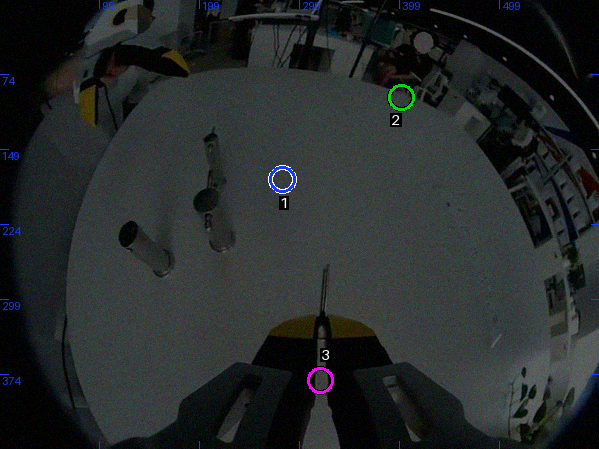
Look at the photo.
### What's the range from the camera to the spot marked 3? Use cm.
Around 13 centimeters.

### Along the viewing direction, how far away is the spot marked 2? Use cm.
Around 51 centimeters.

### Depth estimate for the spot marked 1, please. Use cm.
The camera is 22 centimeters from the spot marked 1.

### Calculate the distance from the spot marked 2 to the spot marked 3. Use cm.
Around 74 centimeters.

